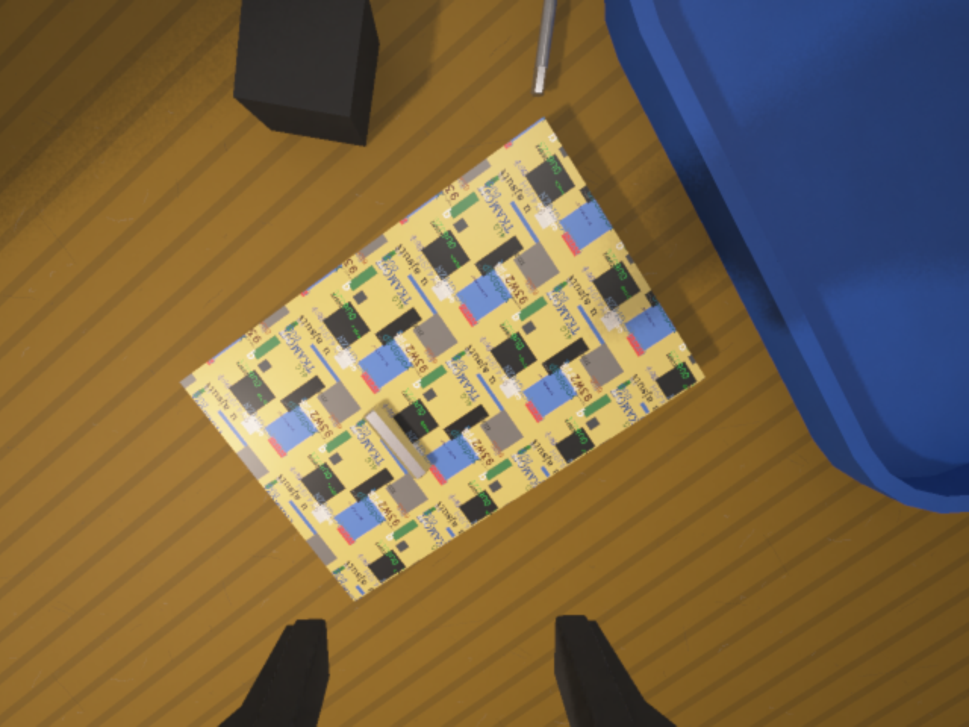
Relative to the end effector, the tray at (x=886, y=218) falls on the right.
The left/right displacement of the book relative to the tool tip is 8 millimeters right.
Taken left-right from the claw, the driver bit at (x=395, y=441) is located 17 millimeters left.
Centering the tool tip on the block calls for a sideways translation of 45 millimeters left.
